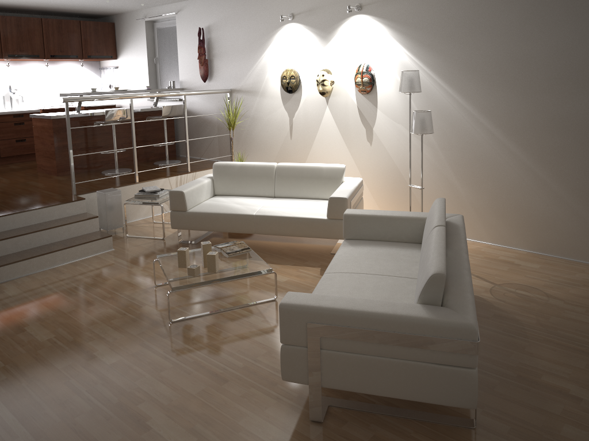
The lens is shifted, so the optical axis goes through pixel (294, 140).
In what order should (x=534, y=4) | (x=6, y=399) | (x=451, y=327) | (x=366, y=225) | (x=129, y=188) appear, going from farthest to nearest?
1. (x=129, y=188)
2. (x=534, y=4)
3. (x=366, y=225)
4. (x=6, y=399)
5. (x=451, y=327)

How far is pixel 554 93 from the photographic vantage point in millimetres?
4273

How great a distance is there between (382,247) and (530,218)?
1.73 metres

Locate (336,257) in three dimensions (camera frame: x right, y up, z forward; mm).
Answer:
(290, -818, 3503)

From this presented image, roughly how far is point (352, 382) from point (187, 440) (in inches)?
31.6

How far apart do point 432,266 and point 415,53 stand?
3.13 m

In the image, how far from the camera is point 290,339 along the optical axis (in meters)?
2.38

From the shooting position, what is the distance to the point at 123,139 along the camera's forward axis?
284 inches

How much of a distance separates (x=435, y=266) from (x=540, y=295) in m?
1.81

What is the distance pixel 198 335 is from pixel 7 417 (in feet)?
3.64

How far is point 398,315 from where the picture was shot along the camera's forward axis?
2.23 m

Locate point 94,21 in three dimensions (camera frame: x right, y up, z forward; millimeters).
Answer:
(-3386, 2006, 8509)

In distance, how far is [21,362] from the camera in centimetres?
301

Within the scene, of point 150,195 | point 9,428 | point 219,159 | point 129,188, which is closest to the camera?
point 9,428

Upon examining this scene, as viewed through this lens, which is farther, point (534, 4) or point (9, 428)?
point (534, 4)

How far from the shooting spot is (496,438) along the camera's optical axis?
2.26 meters

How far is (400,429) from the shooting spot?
2.34m

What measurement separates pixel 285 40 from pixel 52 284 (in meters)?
3.70

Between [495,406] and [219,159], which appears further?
[219,159]

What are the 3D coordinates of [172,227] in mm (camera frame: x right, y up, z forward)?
(-1196, -857, 4950)

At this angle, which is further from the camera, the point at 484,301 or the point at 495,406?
the point at 484,301

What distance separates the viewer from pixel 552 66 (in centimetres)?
426

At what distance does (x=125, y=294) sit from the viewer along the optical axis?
392cm
